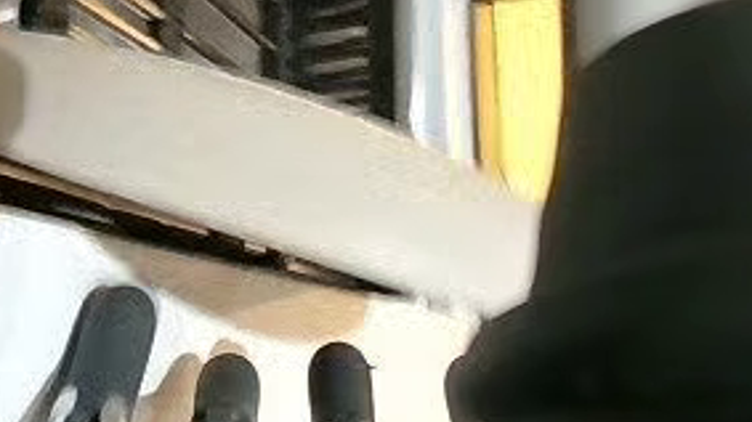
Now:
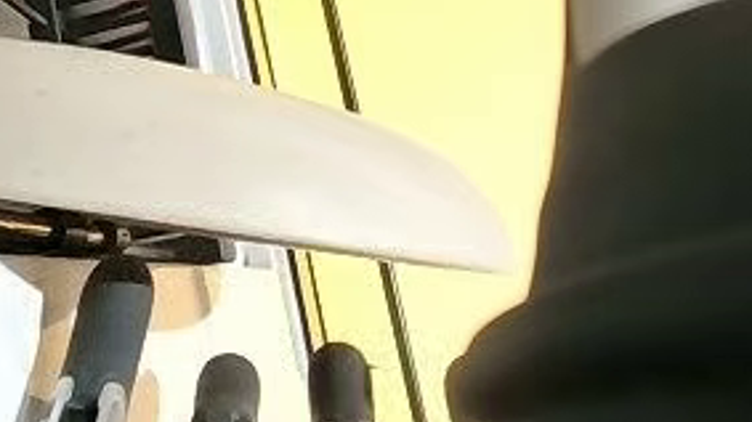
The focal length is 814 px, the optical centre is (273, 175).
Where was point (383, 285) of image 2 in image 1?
hidden
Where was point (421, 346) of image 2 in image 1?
out of view
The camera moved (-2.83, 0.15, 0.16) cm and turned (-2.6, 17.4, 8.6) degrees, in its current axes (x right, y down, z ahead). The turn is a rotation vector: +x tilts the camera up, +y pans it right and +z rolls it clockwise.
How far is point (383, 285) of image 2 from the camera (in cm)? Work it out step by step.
Match in image 1: hidden, so can't triangulate
Depth ~ 58.5 cm
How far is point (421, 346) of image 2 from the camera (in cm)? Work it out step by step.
Match in image 1: out of view, so can't triangulate
Depth ~ 57.5 cm
